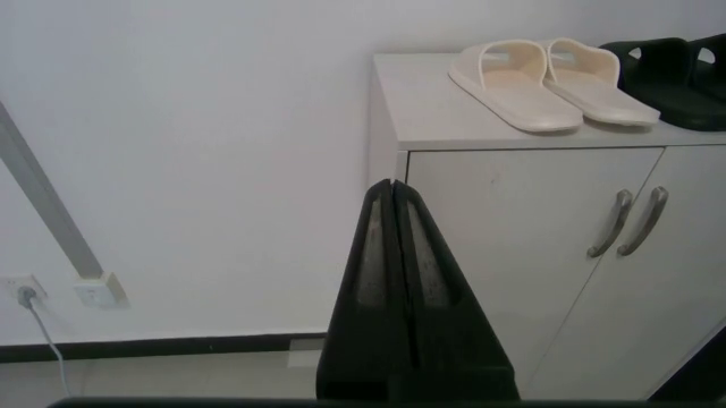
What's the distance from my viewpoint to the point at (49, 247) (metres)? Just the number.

0.631

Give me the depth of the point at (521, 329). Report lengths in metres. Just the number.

0.469

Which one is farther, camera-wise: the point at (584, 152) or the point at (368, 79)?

point at (368, 79)

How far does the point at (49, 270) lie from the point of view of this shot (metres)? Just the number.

0.661

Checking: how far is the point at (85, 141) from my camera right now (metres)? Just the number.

0.525

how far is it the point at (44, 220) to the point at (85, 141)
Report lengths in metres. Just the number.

0.166

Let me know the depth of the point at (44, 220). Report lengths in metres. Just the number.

0.580

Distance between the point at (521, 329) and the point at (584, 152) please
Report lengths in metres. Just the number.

0.259

